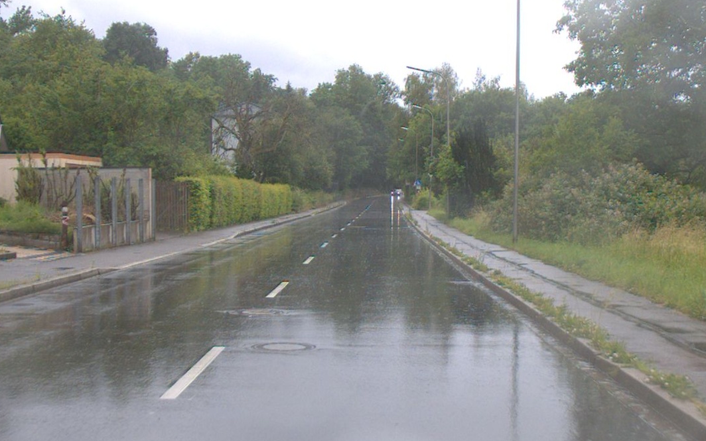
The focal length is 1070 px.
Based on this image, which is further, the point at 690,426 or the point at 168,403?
the point at 168,403

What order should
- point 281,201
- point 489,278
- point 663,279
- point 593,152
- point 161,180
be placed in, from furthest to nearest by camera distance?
1. point 281,201
2. point 161,180
3. point 593,152
4. point 489,278
5. point 663,279

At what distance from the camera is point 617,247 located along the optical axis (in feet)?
80.3

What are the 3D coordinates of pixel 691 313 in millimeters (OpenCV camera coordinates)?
(4194, 1097, 13152)

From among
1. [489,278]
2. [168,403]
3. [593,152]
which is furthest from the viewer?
[593,152]

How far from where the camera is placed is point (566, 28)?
40.0 meters

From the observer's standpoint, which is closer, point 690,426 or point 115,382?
point 690,426

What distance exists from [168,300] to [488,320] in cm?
2052

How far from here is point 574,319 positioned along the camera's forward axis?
12013mm

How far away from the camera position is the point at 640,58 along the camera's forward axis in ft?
116

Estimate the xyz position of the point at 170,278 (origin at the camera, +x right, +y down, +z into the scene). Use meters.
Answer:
(-7.54, 2.26, 44.69)

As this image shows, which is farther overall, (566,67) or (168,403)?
(566,67)

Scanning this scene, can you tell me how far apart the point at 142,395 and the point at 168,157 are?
37.5 metres

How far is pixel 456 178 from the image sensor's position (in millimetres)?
58980

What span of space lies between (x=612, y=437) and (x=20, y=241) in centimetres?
2357

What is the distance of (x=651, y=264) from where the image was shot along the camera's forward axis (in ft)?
62.9

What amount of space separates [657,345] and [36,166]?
3205 cm

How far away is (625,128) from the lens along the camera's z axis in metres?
36.4

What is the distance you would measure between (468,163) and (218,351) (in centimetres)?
4846

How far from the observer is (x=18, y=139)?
4579cm

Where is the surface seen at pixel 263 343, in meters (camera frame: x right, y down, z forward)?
(-0.96, 1.27, 11.66)

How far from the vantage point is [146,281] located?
37127mm

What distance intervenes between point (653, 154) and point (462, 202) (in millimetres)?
23036
